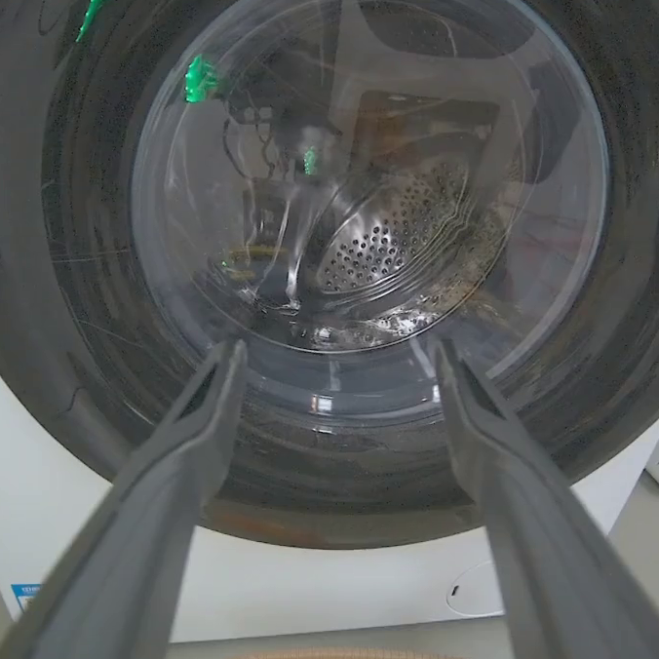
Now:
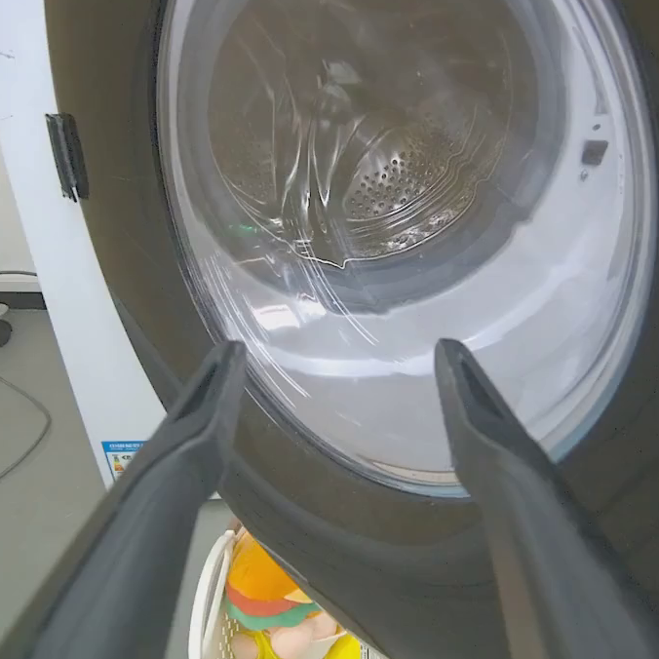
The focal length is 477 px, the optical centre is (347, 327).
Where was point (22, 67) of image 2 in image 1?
out of view
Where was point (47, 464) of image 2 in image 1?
out of view
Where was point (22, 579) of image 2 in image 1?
out of view
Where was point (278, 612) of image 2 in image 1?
out of view
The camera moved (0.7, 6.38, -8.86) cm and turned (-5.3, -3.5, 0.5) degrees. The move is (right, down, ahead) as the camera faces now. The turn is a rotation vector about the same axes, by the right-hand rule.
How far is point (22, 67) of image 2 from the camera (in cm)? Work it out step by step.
In image 1: out of view, so can't triangulate
Depth by eye ≈ 34.0 cm
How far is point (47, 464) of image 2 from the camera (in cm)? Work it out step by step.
In image 1: out of view, so can't triangulate
Depth by eye ≈ 69.6 cm
